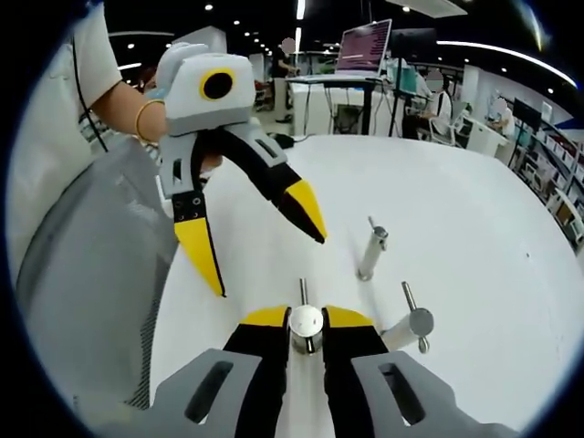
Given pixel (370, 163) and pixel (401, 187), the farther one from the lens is pixel (370, 163).
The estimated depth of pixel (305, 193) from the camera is 0.14 m.
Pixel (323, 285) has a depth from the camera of 0.18 m.
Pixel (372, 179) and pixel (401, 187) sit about 0.06 m from each other.
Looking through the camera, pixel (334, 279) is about 0.18 m away.
